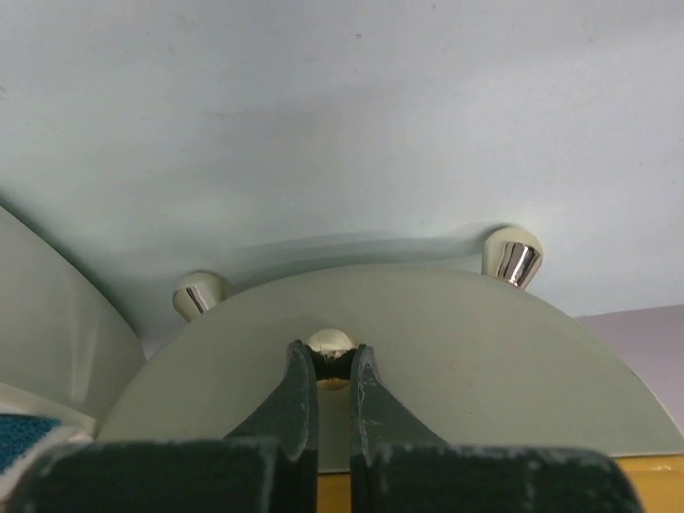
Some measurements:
please estimate depth for the surface at (497, 110)
Round it. Reply in plain English.
Answer: The surface at (497, 110) appears at a camera distance of 13 cm.
how far away is the surface at (511, 97) from the camera in this shot
Round it. Reply in plain English.
Answer: The distance from the camera to the surface at (511, 97) is 13 cm.
Guess how far the surface at (324, 237) is from the lens. Round it. Reply in plain English.
Answer: The scene depth at the surface at (324, 237) is 20 cm.
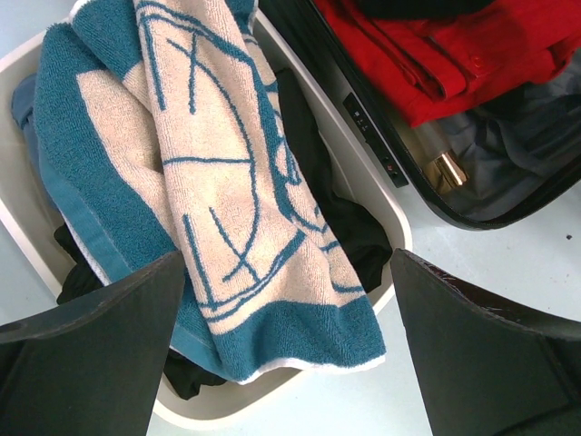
please estimate depth for the surface at (239, 87)
Round it. Reply in plain English.
Answer: The surface at (239, 87) appears at a camera distance of 26 cm.
how far away is the surface at (275, 20) from the camera in this shot
Round it. Reply in plain English.
Answer: The distance from the camera to the surface at (275, 20) is 35 cm.
Guess how far the surface at (95, 175) is from the lens. Round it. Reply in plain English.
Answer: The scene depth at the surface at (95, 175) is 25 cm.
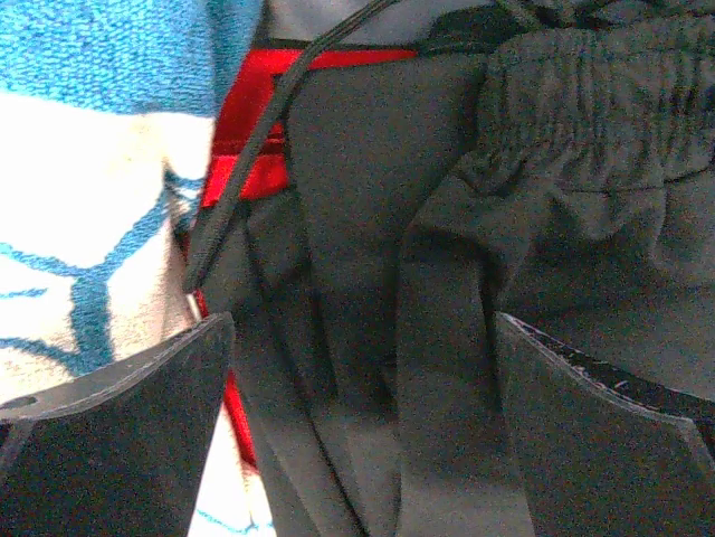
please estimate depth for the surface at (161, 212)
Round it. Reply in plain English.
Answer: The surface at (161, 212) appears at a camera distance of 15 cm.
how far away is the surface at (486, 62) from the camera in this shot
Round it. Reply in plain English.
Answer: The distance from the camera to the surface at (486, 62) is 16 cm.
Guess how far the surface at (410, 326) is from the lens. Round it. Reply in plain English.
Answer: The scene depth at the surface at (410, 326) is 15 cm.
